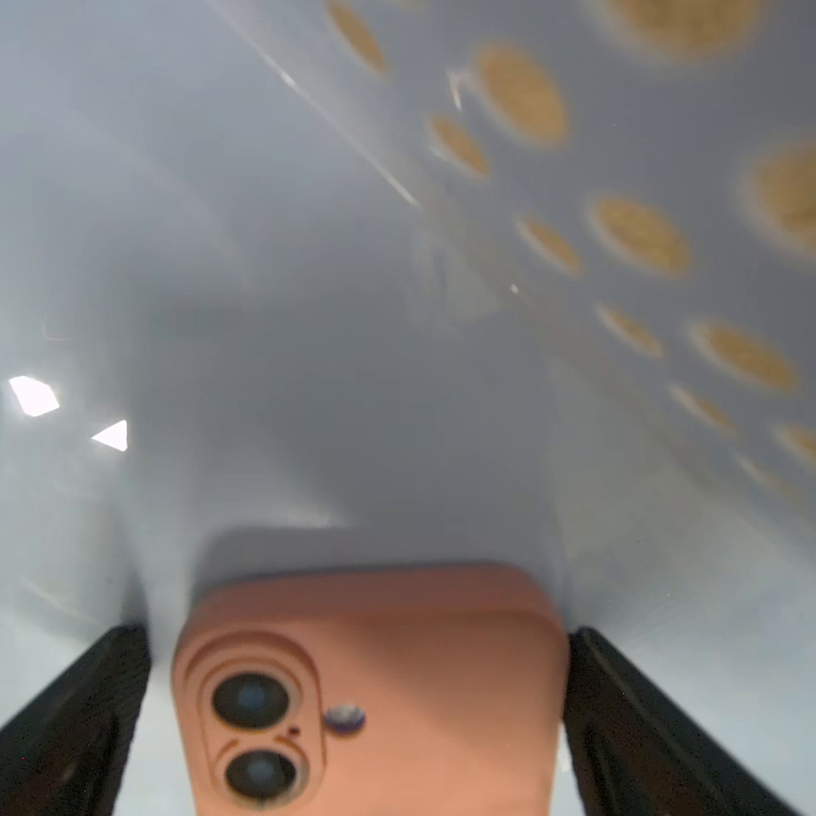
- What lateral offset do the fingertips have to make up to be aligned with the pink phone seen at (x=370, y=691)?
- right 0.1 inches
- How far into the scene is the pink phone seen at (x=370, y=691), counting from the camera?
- 3.3 inches
